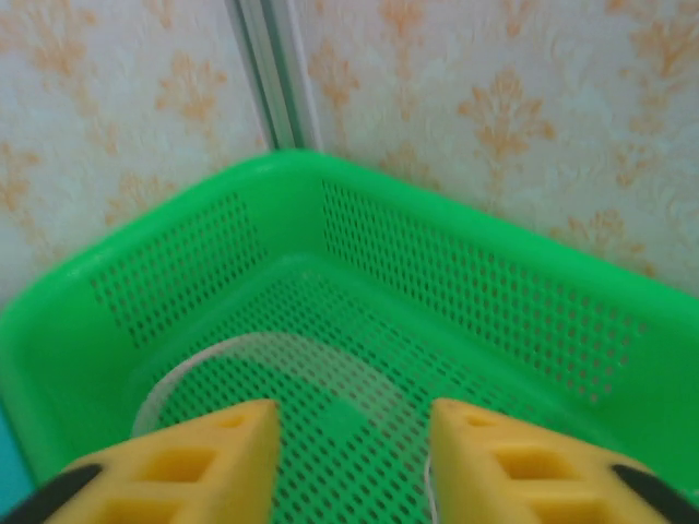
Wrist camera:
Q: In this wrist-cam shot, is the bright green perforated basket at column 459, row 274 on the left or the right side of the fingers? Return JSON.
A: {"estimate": "right"}
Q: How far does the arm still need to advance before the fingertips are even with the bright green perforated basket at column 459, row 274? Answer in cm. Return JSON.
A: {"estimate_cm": 18.6}
